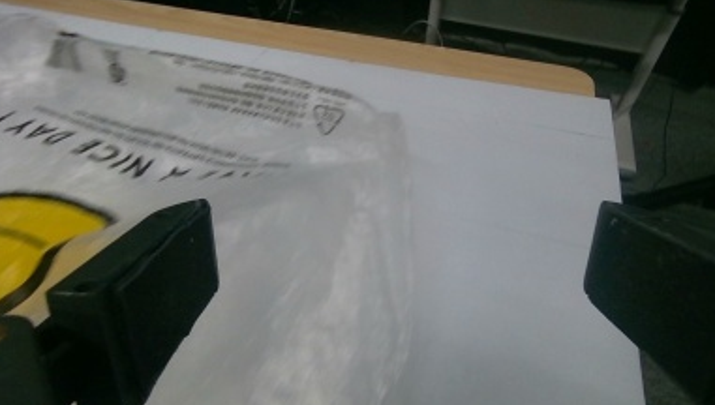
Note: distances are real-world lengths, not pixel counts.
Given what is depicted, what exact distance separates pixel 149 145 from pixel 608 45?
61.15 inches

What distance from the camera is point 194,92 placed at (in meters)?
0.247

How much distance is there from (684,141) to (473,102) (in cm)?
147.3

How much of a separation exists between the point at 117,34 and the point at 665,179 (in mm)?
1434

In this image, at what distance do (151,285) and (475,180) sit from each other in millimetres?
192

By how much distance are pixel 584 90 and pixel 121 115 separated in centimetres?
36.1

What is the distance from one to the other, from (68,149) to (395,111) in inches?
8.08

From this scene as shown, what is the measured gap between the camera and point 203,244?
0.087 metres

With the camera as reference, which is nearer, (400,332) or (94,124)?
(400,332)

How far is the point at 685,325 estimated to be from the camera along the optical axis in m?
0.067

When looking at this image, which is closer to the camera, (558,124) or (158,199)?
(158,199)

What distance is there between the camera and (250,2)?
62.76 inches

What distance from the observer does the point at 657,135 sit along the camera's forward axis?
1.362 m

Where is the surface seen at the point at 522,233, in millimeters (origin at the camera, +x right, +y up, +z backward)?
(83, -16, -203)

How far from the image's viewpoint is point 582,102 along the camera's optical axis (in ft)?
0.929

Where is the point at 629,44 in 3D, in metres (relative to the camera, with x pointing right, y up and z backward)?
(0.896, 0.522, -1.313)

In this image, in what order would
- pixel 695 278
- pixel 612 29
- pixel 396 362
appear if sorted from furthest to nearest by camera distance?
pixel 612 29, pixel 396 362, pixel 695 278

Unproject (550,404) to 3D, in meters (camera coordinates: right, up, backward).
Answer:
(0.071, -0.074, -0.146)

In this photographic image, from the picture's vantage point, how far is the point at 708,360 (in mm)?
64

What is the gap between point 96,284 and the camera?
0.061m

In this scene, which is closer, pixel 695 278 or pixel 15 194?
pixel 695 278

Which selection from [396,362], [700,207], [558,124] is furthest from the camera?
[700,207]

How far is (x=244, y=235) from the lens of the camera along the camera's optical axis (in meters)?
0.199
